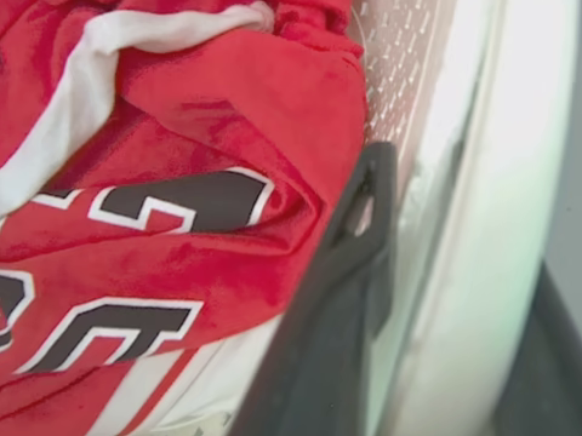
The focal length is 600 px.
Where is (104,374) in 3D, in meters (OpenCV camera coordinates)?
(-0.053, 0.044, 0.196)

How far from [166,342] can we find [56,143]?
66 mm

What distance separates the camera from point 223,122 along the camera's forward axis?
188 millimetres

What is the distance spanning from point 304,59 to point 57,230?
0.282ft

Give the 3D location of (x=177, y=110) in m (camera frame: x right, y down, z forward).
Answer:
(-0.034, -0.033, 0.186)

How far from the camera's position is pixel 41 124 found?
18.2cm

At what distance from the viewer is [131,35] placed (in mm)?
178

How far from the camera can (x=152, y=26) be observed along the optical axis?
0.587 ft

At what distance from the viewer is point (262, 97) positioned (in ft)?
0.58

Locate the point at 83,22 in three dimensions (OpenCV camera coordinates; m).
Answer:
(-0.059, -0.056, 0.178)

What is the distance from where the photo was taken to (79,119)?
0.605ft

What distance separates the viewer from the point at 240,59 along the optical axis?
0.586ft

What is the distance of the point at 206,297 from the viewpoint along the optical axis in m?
0.19

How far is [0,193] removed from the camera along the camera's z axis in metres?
0.19
